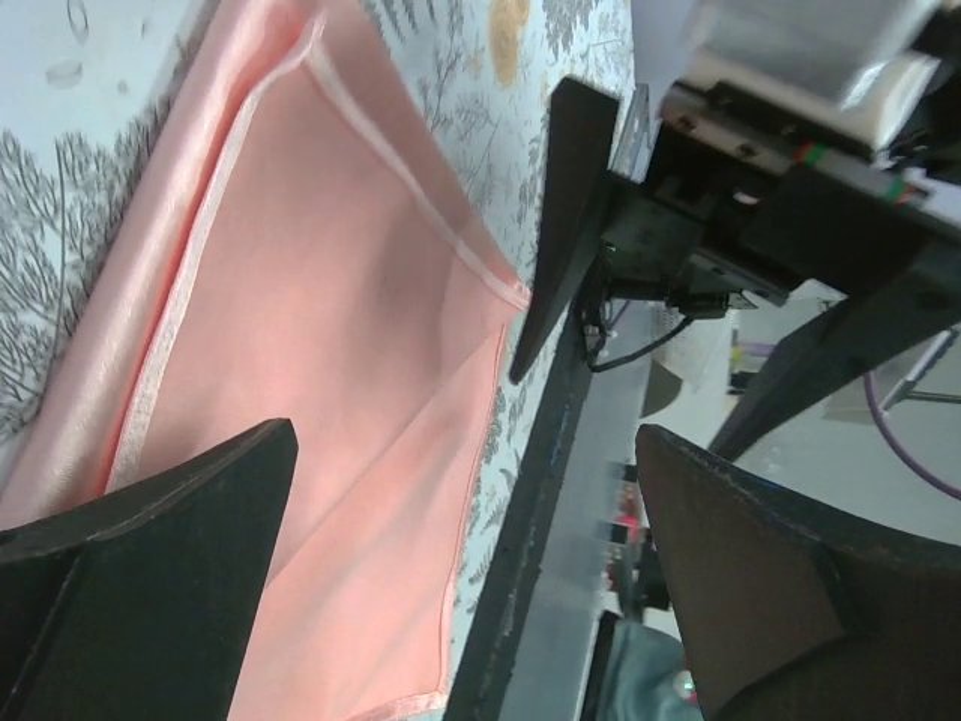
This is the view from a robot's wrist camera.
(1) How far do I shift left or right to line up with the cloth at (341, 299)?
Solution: Left by 4.3 cm
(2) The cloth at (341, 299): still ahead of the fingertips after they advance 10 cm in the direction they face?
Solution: No
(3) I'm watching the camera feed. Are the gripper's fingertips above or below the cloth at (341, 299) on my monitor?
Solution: Below
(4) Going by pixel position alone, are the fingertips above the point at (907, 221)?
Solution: No
